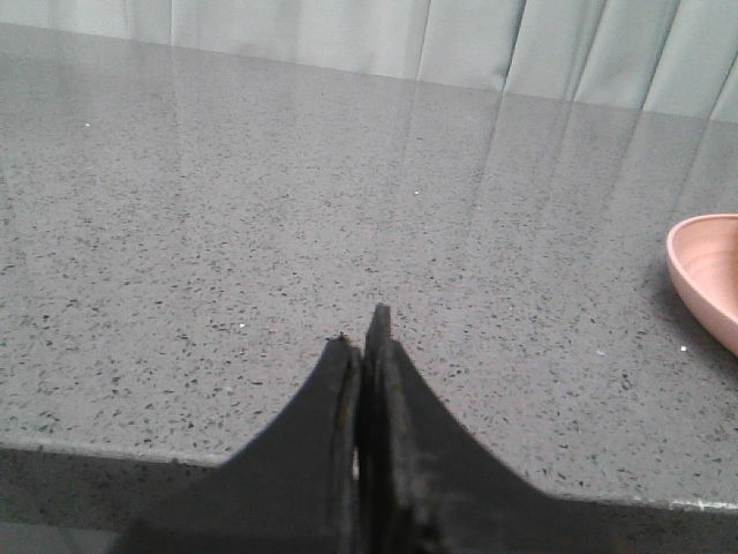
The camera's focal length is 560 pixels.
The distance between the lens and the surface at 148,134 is 431 millimeters.
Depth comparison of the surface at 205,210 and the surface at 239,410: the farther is the surface at 205,210.
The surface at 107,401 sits 195 millimeters from the camera.
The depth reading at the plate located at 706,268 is 338 millimeters.
